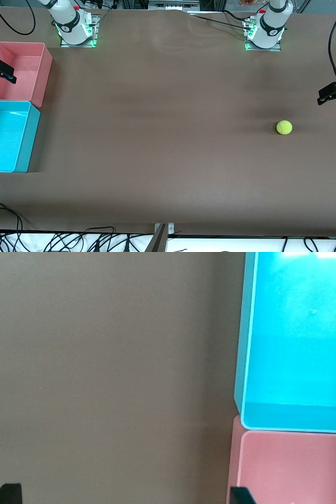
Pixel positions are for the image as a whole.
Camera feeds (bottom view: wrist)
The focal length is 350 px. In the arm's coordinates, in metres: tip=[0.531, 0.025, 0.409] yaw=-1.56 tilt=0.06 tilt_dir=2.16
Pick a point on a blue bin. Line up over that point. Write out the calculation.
Blue bin: pixel (249, 309)
Where the gripper would land: (154, 365)
Offset right in the picture: about 0.128 m
Offset up in the picture: about 0.086 m
Picture right, in the arm's axes = (cos(yaw), sin(yaw)) = (cos(-1.56), sin(-1.56)) = (0.011, -1.000)
Picture up, in the arm's axes = (-sin(yaw), cos(yaw)) = (1.000, 0.011)
Move = offset right * picture right + offset up * picture up = 0.128 * (0.011, -1.000) + 0.086 * (1.000, 0.011) = (0.087, -0.127) m
Target = tip + move = (0.531, 0.025) + (0.087, -0.127) = (0.618, -0.102) m
Distance to move = sqrt(0.087^2 + (-0.127)^2) = 0.154 m
Lined up already (within 0.02 m)? 0.154 >= 0.02, so no
